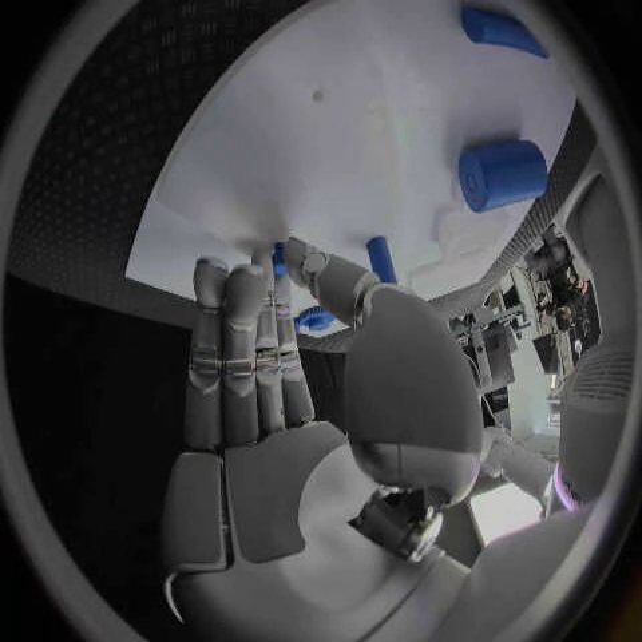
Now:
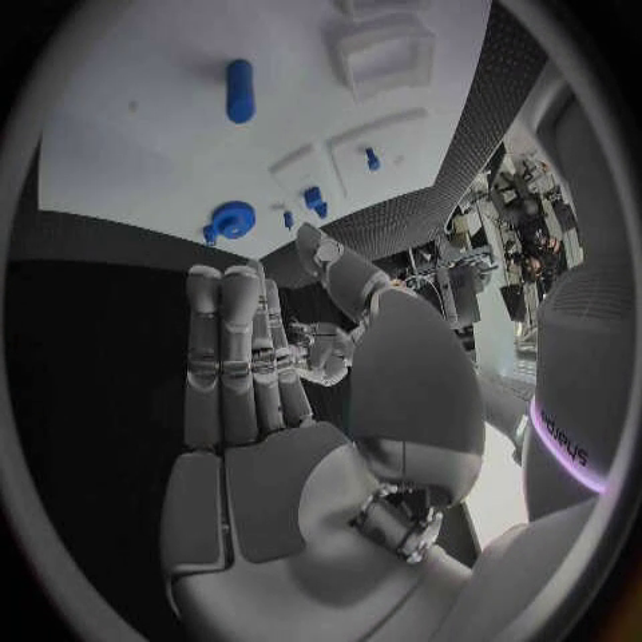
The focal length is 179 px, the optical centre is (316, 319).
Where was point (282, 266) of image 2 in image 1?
[337, 341]
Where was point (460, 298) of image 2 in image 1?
[494, 360]
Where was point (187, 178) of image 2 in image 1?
[294, 290]
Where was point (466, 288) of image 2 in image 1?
[500, 348]
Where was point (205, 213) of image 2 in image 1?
[295, 311]
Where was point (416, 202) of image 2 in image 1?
[462, 293]
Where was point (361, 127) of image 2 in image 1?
[437, 262]
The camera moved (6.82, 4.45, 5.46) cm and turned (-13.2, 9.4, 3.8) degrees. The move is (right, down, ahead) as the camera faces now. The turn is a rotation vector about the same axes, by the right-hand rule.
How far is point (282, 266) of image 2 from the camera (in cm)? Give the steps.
Same point in image 1: (337, 341)
Lens distortion: too large to triangulate
Estimated depth: about 49.4 cm
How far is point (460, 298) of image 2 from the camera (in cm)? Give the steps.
Same point in image 1: (494, 360)
Lens distortion: too large to triangulate
Estimated depth: about 113.3 cm
